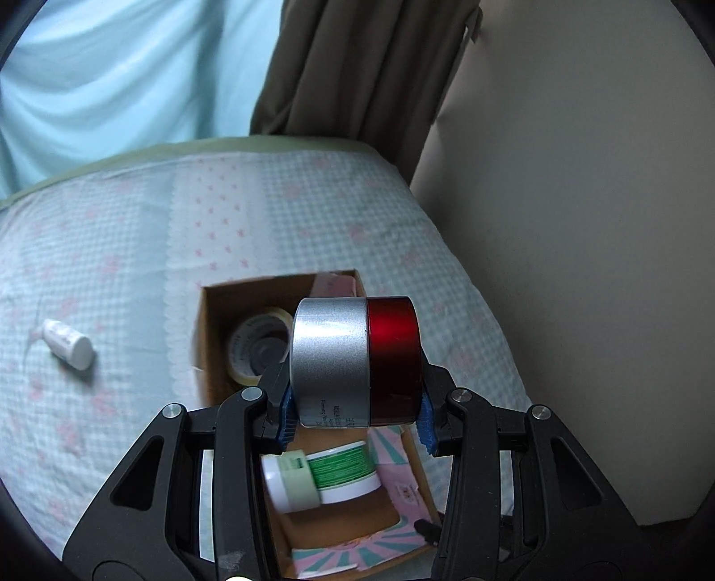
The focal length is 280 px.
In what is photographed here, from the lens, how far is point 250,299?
0.956 feet

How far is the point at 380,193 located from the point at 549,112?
1.441ft

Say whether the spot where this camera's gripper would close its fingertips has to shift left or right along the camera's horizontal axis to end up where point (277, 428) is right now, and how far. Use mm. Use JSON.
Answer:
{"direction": "left", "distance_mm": 23}

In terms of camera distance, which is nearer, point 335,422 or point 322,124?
point 335,422

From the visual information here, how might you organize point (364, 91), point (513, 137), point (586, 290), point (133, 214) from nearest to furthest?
point (133, 214) → point (586, 290) → point (513, 137) → point (364, 91)

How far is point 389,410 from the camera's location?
0.273 feet

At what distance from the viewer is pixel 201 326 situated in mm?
234

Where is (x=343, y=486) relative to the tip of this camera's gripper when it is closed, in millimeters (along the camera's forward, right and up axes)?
(77, -14, -169)

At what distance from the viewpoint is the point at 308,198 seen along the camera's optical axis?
51.9cm

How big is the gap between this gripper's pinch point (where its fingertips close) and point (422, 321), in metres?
0.314

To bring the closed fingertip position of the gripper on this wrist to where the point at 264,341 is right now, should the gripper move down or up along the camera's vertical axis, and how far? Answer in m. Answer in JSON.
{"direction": "down", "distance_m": 0.040}

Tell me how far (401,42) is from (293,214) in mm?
554

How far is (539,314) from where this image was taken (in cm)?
54.3

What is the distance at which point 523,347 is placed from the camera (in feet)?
1.940

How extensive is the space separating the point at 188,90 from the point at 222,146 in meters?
0.327

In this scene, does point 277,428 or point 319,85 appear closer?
point 277,428

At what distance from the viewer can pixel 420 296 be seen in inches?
17.90

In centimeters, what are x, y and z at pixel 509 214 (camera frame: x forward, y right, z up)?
(57.9, 36.3, 14.4)

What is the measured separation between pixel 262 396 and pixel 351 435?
275mm

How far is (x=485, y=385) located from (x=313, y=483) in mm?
312

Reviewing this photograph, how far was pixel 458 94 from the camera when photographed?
60.8cm

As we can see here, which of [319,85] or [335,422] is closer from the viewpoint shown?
[335,422]

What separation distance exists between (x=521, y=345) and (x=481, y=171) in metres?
0.458

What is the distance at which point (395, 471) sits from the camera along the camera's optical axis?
226 mm

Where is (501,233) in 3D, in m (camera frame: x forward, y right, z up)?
(0.612, 0.356, 0.101)

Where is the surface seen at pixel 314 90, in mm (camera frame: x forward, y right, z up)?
(570, -108, 458)

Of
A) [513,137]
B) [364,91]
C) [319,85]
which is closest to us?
[513,137]
